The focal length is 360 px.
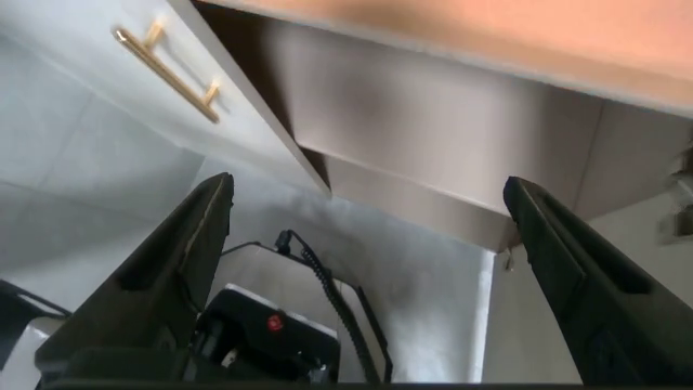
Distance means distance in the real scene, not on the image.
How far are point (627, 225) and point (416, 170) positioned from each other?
0.786 ft

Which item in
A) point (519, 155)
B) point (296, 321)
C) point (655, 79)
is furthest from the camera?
point (296, 321)

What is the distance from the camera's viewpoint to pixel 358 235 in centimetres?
89.6

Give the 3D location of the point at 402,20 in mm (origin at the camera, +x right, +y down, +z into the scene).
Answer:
(27, -82, 163)

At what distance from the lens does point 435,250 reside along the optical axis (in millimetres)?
854

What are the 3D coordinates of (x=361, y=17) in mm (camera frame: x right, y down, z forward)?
(8, -84, 166)

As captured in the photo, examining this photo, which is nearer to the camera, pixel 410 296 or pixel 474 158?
pixel 474 158

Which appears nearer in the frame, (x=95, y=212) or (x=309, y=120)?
(x=309, y=120)

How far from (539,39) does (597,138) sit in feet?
1.262

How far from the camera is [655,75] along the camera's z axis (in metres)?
0.140

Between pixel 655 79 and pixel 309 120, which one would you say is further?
pixel 309 120

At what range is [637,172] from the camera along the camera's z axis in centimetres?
32.6

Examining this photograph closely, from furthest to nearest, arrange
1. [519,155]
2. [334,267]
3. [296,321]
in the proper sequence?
[334,267], [296,321], [519,155]

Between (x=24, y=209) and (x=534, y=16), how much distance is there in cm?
80.5

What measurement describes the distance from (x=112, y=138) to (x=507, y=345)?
0.837 m

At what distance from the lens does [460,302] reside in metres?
0.823

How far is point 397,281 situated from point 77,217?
2.325 ft

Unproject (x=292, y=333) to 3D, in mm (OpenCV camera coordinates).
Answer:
(-95, 254, 650)

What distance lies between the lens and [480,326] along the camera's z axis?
0.807 m

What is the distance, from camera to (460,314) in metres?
0.819

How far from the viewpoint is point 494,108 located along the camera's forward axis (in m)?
0.496

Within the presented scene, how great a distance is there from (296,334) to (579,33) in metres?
0.625

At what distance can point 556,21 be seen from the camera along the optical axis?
15.2cm
